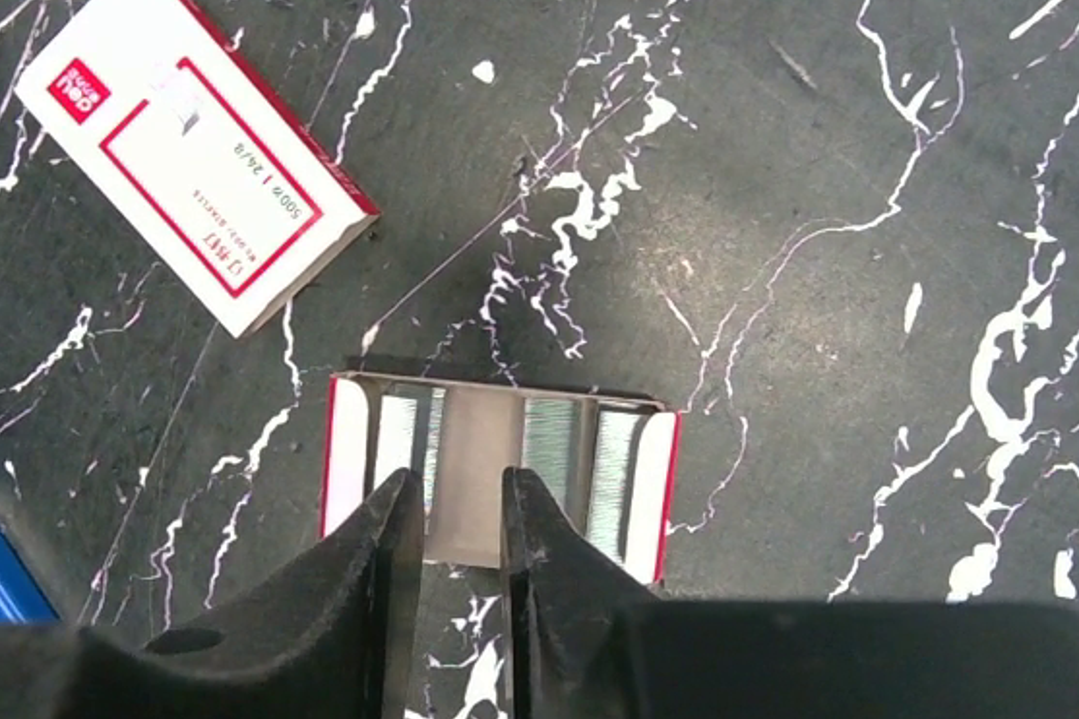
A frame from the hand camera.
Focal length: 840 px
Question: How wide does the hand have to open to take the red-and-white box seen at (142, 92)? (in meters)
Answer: 0.041

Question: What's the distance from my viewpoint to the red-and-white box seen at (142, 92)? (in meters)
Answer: 0.169

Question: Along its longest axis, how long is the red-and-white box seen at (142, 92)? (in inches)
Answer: 2.7

